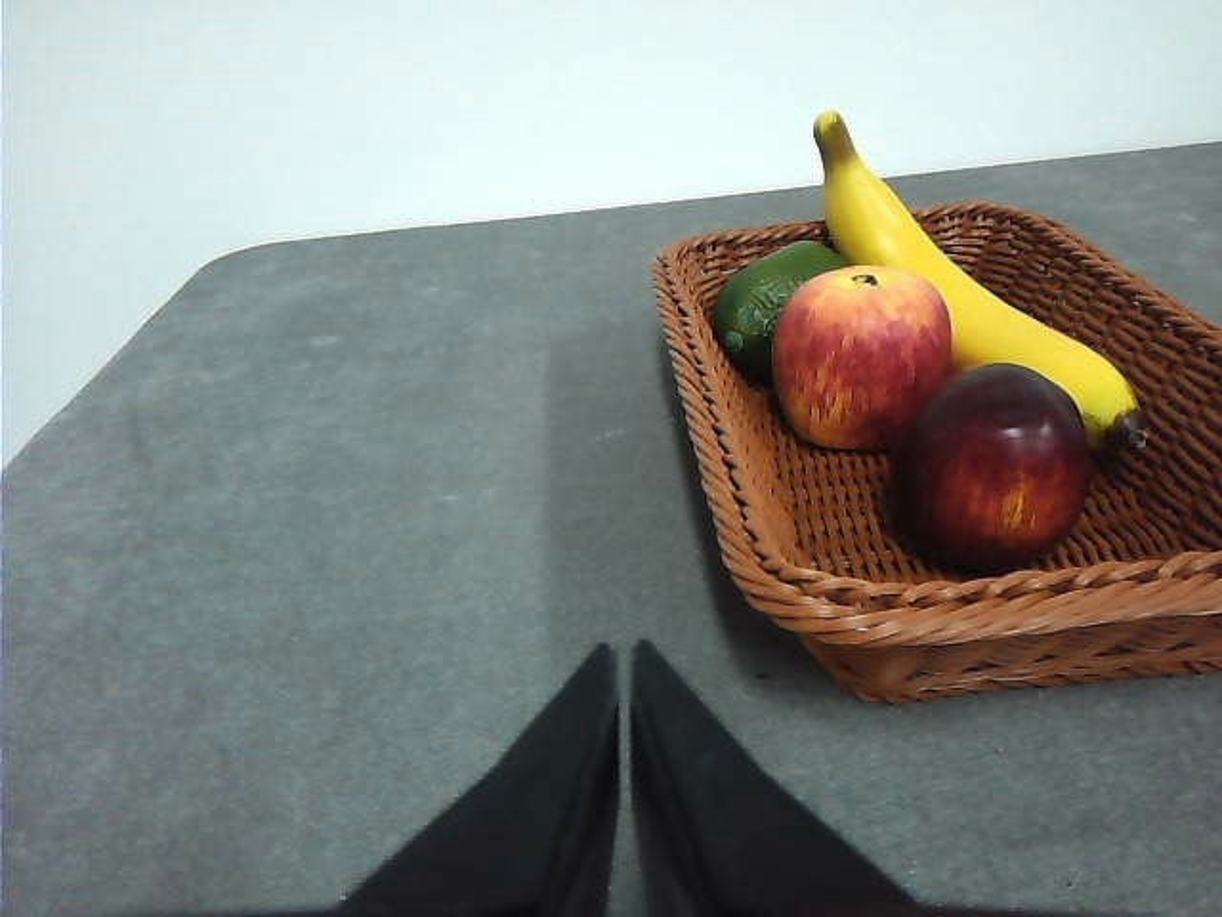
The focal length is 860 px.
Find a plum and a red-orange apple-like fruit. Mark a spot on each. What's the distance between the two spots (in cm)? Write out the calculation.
Plum: at (993, 465), depth ≈ 26.4 cm
Red-orange apple-like fruit: at (860, 352), depth ≈ 32.2 cm
Offset in the image plane ≈ 4.8 cm
Depth offset = 32.2 - 26.4 = 5.8 cm
Distance = sqrt(offset in the image plane^2 + depth offset^2) = sqrt(4.8^2 + 5.8^2) = 7.5 cm
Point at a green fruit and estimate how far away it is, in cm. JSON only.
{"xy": [768, 295], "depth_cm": 38.7}
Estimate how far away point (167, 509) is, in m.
0.39
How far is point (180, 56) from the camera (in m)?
0.63
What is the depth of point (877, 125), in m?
0.70
